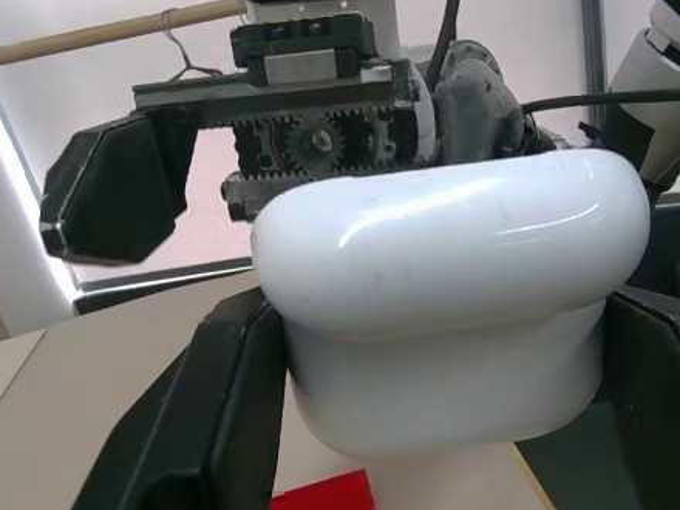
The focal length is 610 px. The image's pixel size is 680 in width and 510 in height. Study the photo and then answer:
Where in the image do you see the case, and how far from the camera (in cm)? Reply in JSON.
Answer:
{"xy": [444, 300], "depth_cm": 7.7}

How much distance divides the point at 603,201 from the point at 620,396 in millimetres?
31

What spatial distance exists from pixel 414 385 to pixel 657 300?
0.122ft

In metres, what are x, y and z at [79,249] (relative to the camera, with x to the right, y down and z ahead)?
(-0.049, -0.001, 0.118)

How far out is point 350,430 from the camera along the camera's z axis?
9.5cm

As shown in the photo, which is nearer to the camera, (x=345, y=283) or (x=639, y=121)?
(x=345, y=283)

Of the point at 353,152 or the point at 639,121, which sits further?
the point at 639,121

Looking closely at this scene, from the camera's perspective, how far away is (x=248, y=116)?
16.0 centimetres

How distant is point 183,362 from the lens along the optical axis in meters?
0.08

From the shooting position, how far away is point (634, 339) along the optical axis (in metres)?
0.08

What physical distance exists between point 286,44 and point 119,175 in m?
0.06

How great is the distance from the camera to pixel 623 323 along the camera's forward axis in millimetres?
87

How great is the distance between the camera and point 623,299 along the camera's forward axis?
88 mm

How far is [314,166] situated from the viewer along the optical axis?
165 mm

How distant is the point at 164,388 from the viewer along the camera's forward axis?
72mm

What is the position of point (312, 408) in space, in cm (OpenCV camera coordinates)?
(-0.4, 2.5, 9.8)
